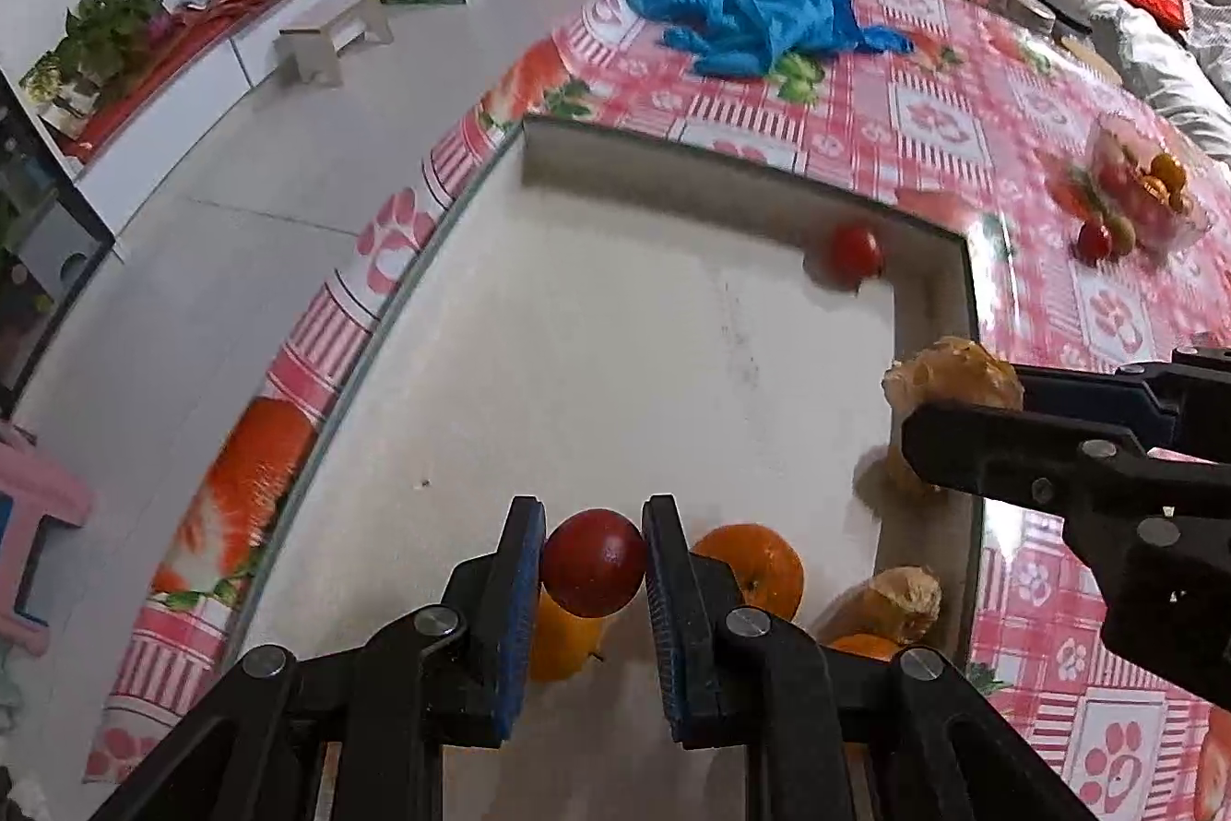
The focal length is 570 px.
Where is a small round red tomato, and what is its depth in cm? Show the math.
Pixel: (590, 566)
Endpoints: (556, 601), (633, 524)
Size in pixels = √((633 - 556)² + (601 - 524)²) = 109 px
Real size ≈ 2.2 cm
Distance from the camera = focal length × real size / size in pixels = 570 × 2.2 / 109 = 11.5 cm
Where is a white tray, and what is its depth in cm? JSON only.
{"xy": [616, 329], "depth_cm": 22.0}
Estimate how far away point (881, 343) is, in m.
0.217
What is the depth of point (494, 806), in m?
0.136
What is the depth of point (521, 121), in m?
0.236
